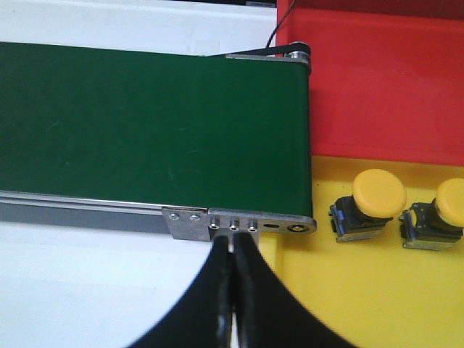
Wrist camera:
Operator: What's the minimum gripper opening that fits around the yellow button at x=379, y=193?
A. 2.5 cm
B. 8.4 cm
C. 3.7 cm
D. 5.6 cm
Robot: C
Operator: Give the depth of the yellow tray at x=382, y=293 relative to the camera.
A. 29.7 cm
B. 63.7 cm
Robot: A
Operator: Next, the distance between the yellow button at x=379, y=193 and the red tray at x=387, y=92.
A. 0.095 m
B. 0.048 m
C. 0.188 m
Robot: C
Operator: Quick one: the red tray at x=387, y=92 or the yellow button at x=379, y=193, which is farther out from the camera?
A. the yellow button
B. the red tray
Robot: B
